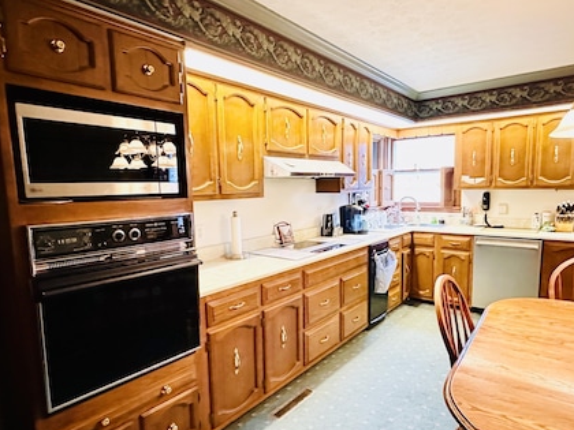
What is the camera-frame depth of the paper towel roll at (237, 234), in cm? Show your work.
Edges: (236, 210), (236, 259)
Actual span across the view ≈ 37.5 cm
Apparent span = 259 − 210 = 49 px
Focal length ≈ 360 px
Depth = focal length × actual span / apparent span = 360 × 37.5 / 49 = 275.5 cm
